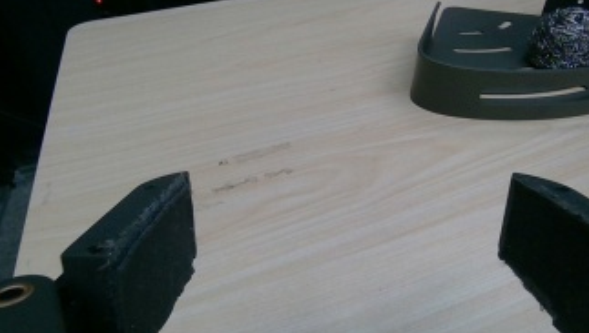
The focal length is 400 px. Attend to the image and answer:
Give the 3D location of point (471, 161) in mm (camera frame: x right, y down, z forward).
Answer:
(118, -4, 258)

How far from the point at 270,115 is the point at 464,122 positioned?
0.15m

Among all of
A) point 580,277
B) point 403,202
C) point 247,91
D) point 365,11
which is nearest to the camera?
point 580,277

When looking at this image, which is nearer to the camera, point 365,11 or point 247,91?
point 247,91

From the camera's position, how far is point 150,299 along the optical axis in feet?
0.26

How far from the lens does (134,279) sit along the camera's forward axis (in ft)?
0.23

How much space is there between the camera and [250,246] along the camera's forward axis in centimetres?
22.1

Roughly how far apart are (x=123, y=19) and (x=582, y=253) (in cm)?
52.0

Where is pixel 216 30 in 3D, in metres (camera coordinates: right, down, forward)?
(-0.085, -0.150, 0.440)

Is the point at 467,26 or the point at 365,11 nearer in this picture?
the point at 467,26

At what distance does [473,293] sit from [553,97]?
182mm

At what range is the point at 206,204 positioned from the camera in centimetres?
24.7

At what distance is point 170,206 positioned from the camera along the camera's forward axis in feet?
0.29

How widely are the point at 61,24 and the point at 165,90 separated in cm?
100.9

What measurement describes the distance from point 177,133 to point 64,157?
0.08 meters

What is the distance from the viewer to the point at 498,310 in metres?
0.18

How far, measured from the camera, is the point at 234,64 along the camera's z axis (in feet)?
1.24

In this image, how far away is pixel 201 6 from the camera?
494 millimetres

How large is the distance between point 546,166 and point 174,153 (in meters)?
0.25

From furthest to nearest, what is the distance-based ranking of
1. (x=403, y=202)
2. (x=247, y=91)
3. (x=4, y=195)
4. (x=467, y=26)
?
(x=4, y=195)
(x=467, y=26)
(x=247, y=91)
(x=403, y=202)

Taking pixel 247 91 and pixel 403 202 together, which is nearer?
pixel 403 202

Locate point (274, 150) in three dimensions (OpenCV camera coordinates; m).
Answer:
(-0.014, -0.012, 0.281)

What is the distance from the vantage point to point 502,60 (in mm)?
350
